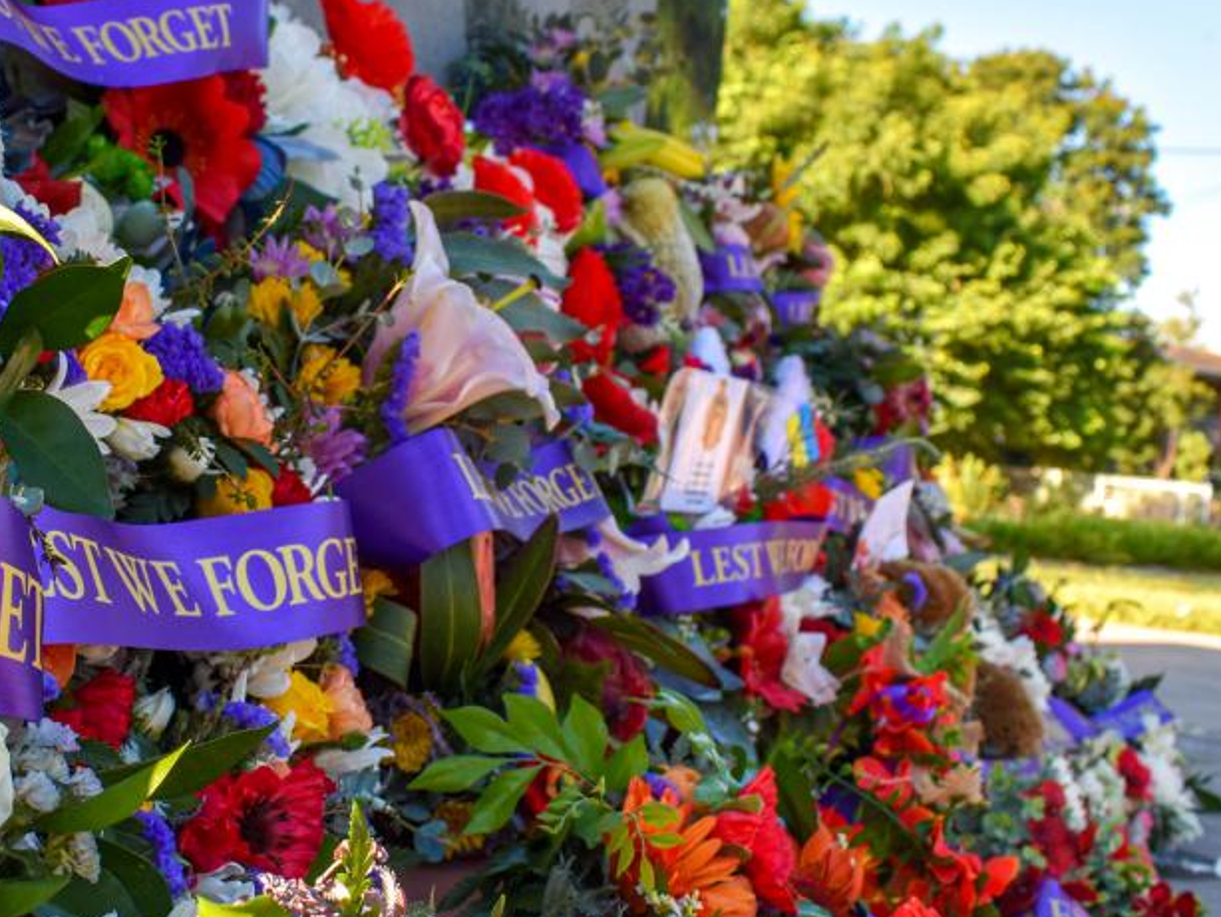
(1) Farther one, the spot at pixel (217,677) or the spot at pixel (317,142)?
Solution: The spot at pixel (317,142) lies farther out.
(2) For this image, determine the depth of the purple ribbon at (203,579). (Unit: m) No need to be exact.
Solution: Roughly 1.4 meters from the viewpoint.
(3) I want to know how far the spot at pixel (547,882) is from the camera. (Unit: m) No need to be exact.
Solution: About 1.5 meters.
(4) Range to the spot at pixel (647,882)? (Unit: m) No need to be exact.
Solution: 1.5 meters or so.
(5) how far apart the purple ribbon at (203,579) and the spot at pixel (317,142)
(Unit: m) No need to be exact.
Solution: Roughly 0.6 meters.
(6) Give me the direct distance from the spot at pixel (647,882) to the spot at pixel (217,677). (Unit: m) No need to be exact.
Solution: approx 0.3 meters
